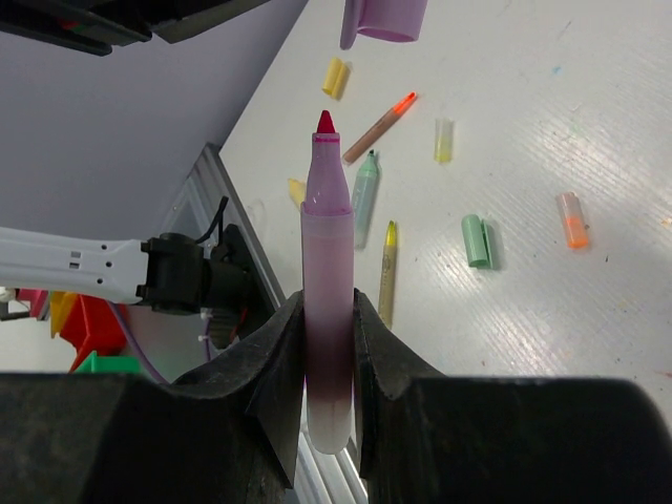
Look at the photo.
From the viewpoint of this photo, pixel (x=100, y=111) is 600 mm away.
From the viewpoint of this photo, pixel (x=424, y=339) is 363 mm away.
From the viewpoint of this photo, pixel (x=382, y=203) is 423 mm away.
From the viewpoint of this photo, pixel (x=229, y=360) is 82 mm away.
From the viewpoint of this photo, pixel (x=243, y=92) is 680 mm away.
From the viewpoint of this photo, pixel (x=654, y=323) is 253 mm away.
